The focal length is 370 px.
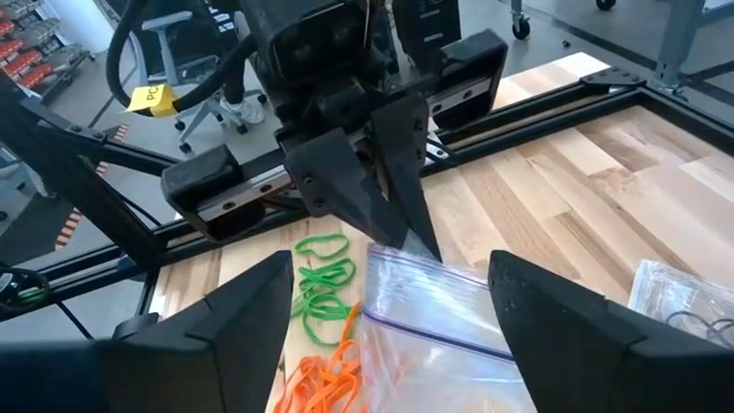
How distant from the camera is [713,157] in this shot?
0.41 m

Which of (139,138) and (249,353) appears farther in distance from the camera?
(139,138)

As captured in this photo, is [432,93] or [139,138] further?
[139,138]

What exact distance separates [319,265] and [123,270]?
292mm

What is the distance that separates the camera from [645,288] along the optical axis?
12.98 inches

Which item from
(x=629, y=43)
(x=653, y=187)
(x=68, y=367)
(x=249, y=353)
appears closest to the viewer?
(x=68, y=367)

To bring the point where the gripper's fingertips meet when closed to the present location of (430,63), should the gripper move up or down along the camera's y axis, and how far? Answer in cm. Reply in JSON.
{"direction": "up", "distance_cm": 9.0}

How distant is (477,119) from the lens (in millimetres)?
226

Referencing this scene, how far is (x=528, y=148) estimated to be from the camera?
19.95 inches

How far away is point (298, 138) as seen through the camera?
178 mm

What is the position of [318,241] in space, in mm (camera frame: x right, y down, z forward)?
(-61, 49, 484)

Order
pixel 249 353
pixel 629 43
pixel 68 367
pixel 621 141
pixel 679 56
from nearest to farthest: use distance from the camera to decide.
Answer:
pixel 68 367, pixel 249 353, pixel 621 141, pixel 679 56, pixel 629 43

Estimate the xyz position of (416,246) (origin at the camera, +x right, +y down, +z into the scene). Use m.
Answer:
(0.022, 0.018, 0.156)

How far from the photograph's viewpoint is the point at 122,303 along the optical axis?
1.717 feet

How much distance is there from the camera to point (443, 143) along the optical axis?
0.53 meters

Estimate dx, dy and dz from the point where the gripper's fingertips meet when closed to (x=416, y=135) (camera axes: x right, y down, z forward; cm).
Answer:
(1.4, -5.1, 6.9)

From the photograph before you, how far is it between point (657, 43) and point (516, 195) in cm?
204.5

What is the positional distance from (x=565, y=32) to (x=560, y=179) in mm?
2211

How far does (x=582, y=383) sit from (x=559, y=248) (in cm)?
35.4

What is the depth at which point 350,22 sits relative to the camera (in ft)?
0.52

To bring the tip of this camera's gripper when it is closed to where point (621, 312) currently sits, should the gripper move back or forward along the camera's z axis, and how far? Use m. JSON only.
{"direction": "back", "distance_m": 0.039}

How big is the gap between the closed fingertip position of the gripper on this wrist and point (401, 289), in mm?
37

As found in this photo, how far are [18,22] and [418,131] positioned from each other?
5041 millimetres

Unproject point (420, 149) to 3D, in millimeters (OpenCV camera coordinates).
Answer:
(27, -27, 184)

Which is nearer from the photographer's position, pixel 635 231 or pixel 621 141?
pixel 635 231

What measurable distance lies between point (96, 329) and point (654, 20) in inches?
107.03

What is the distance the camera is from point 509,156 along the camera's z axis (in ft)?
1.66
